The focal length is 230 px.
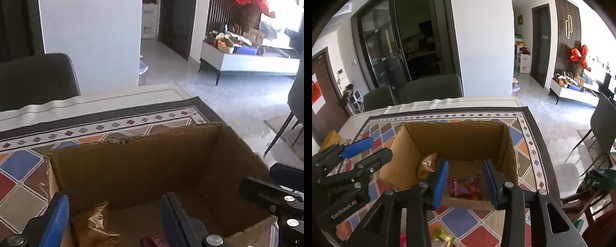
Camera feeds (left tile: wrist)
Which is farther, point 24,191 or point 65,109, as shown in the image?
point 65,109

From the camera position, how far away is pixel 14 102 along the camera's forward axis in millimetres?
533

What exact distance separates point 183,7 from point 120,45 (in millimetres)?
2023

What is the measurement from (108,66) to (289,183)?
1348 mm

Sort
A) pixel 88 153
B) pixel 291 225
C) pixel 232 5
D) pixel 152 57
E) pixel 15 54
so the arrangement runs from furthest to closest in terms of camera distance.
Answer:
pixel 152 57
pixel 232 5
pixel 15 54
pixel 88 153
pixel 291 225

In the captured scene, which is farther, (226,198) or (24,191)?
(24,191)

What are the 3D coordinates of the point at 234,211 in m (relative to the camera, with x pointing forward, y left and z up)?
(0.290, -0.122, -0.121)

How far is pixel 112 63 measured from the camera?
1386 mm

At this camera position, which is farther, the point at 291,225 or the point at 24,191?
the point at 24,191

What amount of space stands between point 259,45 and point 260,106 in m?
0.774

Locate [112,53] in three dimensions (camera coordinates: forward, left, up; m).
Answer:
(1.341, 0.232, 0.438)

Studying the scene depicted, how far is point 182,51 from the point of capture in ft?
9.964

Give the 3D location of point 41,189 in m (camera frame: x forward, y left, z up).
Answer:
(0.345, 0.189, -0.114)

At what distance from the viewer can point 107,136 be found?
0.473 m

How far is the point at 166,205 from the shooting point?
107 millimetres

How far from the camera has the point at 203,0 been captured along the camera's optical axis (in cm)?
225.3

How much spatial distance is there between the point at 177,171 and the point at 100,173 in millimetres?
114

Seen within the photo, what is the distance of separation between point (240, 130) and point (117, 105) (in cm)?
150.5

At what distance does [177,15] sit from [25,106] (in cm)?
304.3

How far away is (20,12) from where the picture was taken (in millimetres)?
1042

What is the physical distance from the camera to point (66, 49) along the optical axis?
1.196 metres

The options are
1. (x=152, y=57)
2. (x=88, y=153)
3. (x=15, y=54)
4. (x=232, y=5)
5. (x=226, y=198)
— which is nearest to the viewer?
(x=88, y=153)

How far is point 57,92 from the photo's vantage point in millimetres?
584
